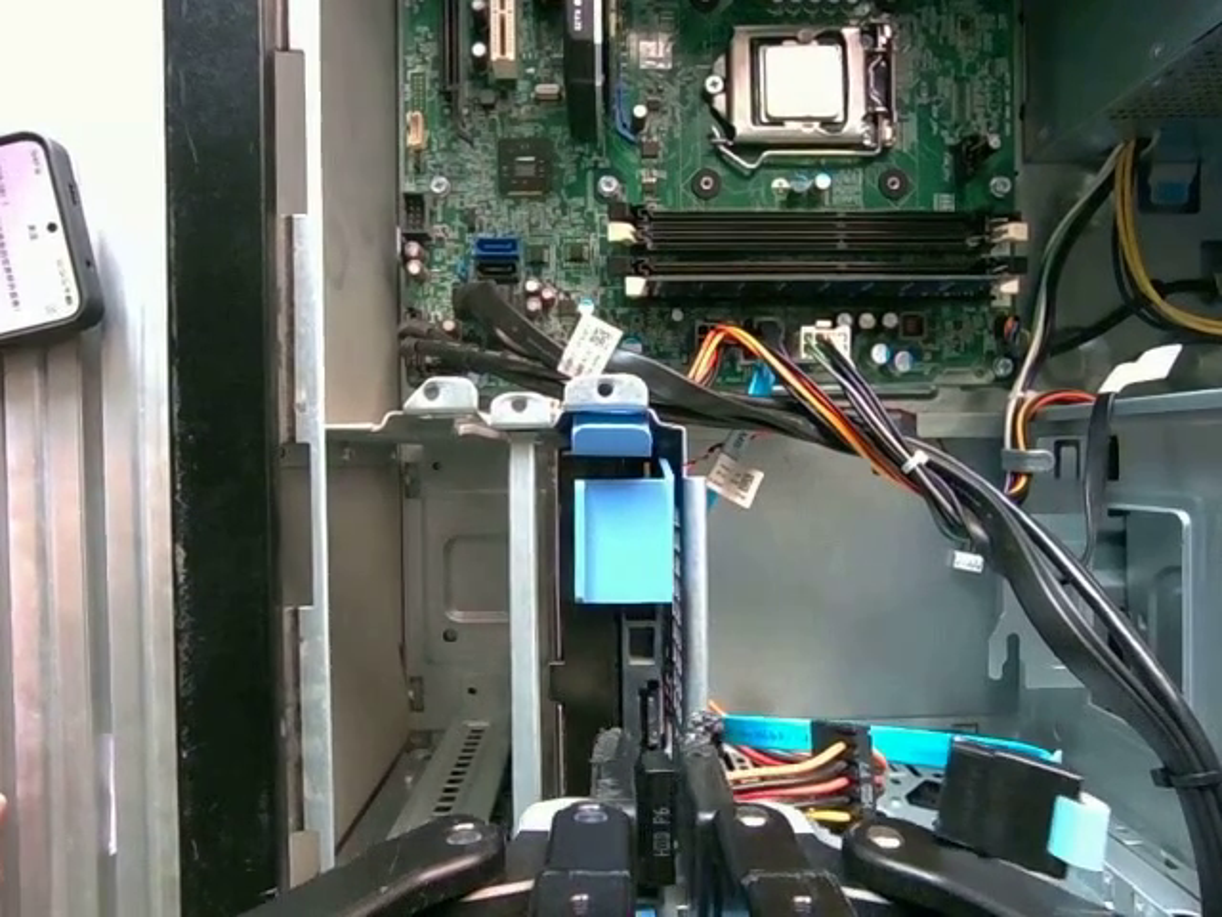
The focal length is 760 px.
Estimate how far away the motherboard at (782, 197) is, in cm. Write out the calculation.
True span ≈ 24.2 cm
Endpoints: (401, 197), (1014, 197)
Span in pixels = 1014 − 401 = 613 px
Depth = focal length × true span ÷ span in pixels = 760 × 24.2 ÷ 613 = 30.0 cm
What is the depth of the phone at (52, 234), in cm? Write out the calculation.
True span ≈ 7.8 cm
Endpoints: (52, 142), (52, 341)
Span in pixels = 341 − 142 = 199 px
Depth = focal length × true span ÷ span in pixels = 760 × 7.8 ÷ 199 = 29.8 cm
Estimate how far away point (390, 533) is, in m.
0.290
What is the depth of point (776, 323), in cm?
27.1
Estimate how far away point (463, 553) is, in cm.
31.1
